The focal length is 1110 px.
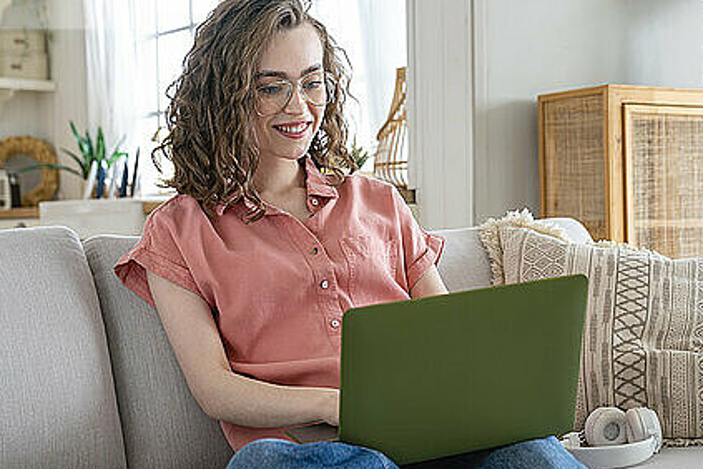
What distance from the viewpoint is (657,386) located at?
1832 mm

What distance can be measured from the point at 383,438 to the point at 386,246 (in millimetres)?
554

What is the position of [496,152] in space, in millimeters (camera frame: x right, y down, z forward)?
(447, -254, 3429)

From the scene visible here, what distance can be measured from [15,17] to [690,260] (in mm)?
4683

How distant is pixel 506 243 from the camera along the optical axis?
6.72 feet

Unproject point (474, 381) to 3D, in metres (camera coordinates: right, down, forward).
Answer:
(0.14, 0.16, 1.23)

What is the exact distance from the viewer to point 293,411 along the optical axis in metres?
1.47

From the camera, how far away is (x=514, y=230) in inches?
81.2

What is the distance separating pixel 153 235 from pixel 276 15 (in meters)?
0.38

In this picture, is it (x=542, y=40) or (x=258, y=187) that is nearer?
(x=258, y=187)

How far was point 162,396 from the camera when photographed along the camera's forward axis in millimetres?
1645

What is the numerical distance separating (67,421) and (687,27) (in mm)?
2903

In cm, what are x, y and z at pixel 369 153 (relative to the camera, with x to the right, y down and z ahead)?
(7, -29, 403)

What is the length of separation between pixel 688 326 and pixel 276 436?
0.76 metres

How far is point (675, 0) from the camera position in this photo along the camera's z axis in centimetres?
378

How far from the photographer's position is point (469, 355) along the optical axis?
3.99ft

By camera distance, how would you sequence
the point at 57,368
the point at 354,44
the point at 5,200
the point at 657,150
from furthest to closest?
the point at 5,200, the point at 354,44, the point at 657,150, the point at 57,368

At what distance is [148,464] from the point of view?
63.5 inches

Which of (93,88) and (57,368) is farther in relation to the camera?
(93,88)

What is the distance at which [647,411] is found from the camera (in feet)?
5.72

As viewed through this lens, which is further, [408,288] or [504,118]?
[504,118]

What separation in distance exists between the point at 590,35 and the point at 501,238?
1.74 metres

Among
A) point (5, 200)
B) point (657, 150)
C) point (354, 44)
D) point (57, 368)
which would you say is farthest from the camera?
point (5, 200)
